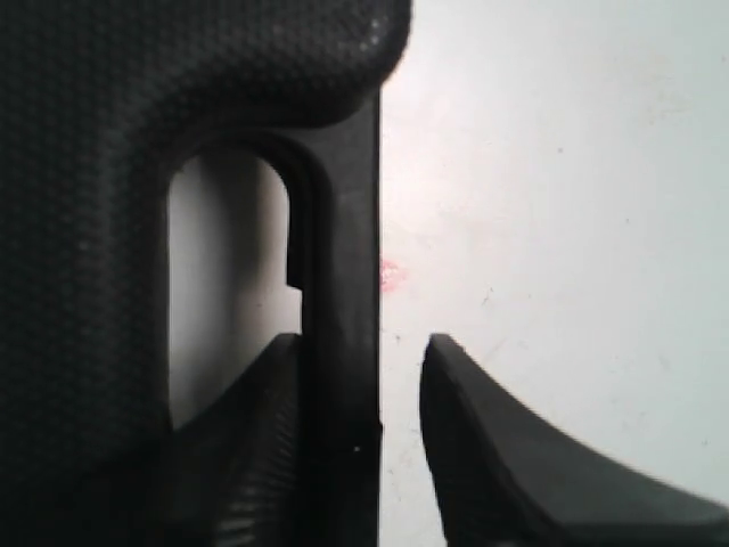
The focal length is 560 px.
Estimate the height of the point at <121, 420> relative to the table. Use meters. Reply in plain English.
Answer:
Its height is 0.053 m.
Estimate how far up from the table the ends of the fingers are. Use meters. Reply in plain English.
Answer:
I'd estimate 0.025 m.
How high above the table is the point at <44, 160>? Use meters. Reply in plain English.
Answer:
Its height is 0.053 m.
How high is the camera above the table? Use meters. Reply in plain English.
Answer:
The camera is at 0.133 m.
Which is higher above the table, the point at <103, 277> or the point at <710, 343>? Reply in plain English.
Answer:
The point at <103, 277> is higher.
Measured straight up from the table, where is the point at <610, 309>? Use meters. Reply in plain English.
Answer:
It's 0.000 m up.
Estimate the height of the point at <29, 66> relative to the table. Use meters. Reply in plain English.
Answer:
It's 0.053 m up.
